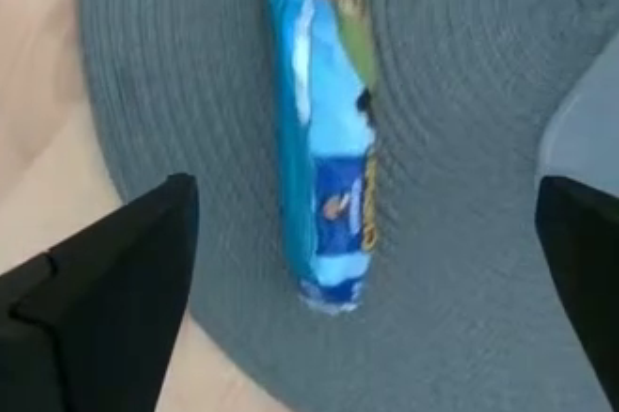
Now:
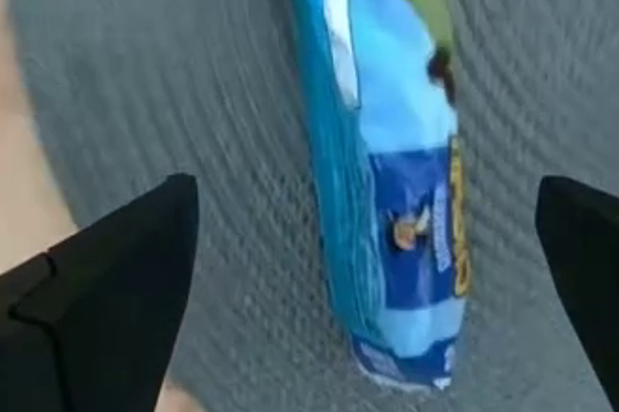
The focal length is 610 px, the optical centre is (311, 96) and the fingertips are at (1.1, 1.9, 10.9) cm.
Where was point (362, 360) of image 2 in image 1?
[300, 289]
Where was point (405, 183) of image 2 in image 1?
[335, 177]
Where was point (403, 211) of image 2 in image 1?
[332, 195]
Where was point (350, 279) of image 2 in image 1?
[296, 235]
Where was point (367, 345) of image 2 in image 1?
[304, 279]
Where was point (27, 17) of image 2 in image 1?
[89, 40]
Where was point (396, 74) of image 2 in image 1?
[336, 104]
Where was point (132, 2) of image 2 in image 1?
[162, 35]
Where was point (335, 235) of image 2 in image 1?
[289, 206]
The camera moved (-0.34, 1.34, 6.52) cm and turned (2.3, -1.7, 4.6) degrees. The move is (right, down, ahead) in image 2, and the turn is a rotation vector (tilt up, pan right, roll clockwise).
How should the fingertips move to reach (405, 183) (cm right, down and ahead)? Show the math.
Same point in image 1: (335, 177)
Lens distortion: small
With the camera's turn undone = (335, 177) rotated by (-2.3, 1.7, -4.6) degrees = (361, 199)
Parallax in x = 361 - 405 = -44 px
Pixels from centre = 361 - 311 = 50 px
Depth = (focal length * move right - pixels from centre * move ahead) / parallax = (610 * (-0.34) - 50 * 6.52) / (-44) = (-207.4 - 326) / (-44) = -533.4 / (-44) = 12.1 cm
Right of the camera = (x - centre x) * depth / focal length = (405 - 311) * 12.1 / 610 = 1.9 cm
Down from the camera = (y - centre y) * depth / focal length = (183 - 96) * 12.1 / 610 = 1.7 cm
From the fingertips = (right, down, depth) - fingertips = (1.9, 1.7, 12.1) - (1.1, 1.9, 10.9) = (0.8, -0.2, 1.2) cm
Between the fingers? maybe
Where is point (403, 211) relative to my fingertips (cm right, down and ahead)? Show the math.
Same point in image 1: (332, 195)
Lens distortion: small
With the camera's turn undone = (332, 195) rotated by (-2.3, 1.7, -4.6) degrees = (359, 218)
Parallax in x = 359 - 403 = -44 px
Pixels from centre = 359 - 311 = 48 px
Depth = (focal length * move right - pixels from centre * move ahead) / parallax = (610 * (-0.34) - 48 * 6.52) / (-44) = (-207.4 - 312.96) / (-44) = -520.36 / (-44) = 11.8 cm
Right of the camera = (x - centre x) * depth / focal length = (403 - 311) * 11.8 / 610 = 1.8 cm
Down from the camera = (y - centre y) * depth / focal length = (211 - 96) * 11.8 / 610 = 2.2 cm
From the fingertips = (right, down, depth) - fingertips = (1.8, 2.2, 11.8) - (1.1, 1.9, 10.9) = (0.7, 0.3, 0.9) cm
Between the fingers? maybe
